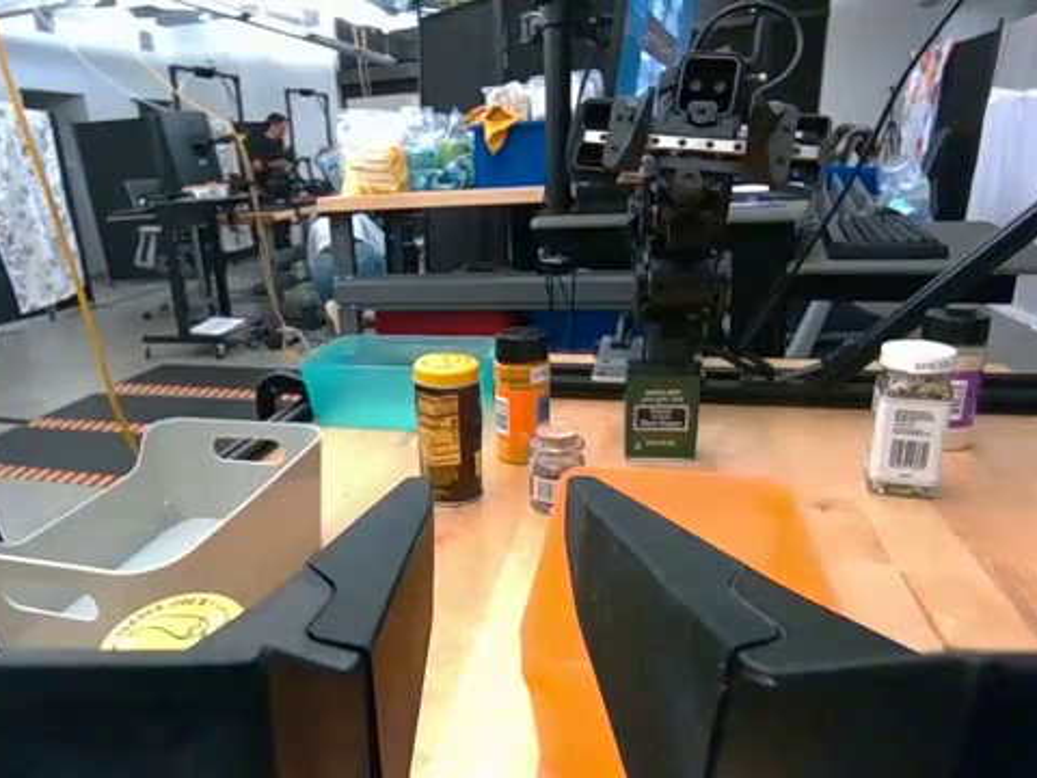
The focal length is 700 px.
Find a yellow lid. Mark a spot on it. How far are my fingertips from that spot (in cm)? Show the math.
Where the fingertips would meet: pixel (494, 518), depth ≈ 11.0 cm
Yellow lid: pixel (446, 370), depth ≈ 50.9 cm
Ahead = object depth - fingertip depth = 50.9 - 11.0 = 39.9 cm
Right of the fingertips ≈ 0.2 cm
Down from the fingertips ≈ -3.7 cm
Distance = √(ahead² + right² + down²) = √(39.9² + 0.2² + (-3.7)²) = 40.1 cm
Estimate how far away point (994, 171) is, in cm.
421.7
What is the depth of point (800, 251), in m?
1.095
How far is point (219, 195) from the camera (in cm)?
411.7
